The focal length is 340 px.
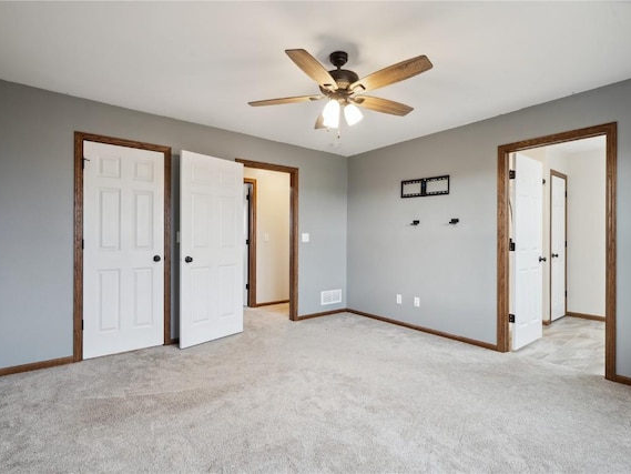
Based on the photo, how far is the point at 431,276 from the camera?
4100 millimetres

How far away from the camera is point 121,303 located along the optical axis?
3227mm

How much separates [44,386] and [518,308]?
14.0ft

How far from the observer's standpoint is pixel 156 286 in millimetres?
3437

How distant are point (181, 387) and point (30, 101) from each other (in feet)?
8.82

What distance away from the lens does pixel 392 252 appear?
456 centimetres

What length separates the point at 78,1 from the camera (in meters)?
1.79

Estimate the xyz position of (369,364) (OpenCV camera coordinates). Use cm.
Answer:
(48, 114, 305)

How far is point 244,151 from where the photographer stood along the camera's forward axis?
4125mm

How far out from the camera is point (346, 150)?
193 inches

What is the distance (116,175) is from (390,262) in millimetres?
3351

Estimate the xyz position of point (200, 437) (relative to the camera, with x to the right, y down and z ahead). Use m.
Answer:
(-0.66, 1.14, 1.91)

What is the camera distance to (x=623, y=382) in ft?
8.89

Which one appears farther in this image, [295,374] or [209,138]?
[209,138]

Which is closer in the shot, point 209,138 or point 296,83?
point 296,83

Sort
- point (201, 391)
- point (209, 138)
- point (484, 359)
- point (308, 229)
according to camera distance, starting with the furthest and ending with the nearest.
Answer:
point (308, 229) > point (209, 138) > point (484, 359) > point (201, 391)

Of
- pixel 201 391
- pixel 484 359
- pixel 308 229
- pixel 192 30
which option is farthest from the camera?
pixel 308 229

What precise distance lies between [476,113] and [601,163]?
111 inches

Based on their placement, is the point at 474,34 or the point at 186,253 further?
the point at 186,253

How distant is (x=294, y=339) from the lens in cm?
378

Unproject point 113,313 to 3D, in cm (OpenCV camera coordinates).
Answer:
(-193, 73, 319)

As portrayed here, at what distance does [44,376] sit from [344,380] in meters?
2.40

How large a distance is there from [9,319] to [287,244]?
12.7ft
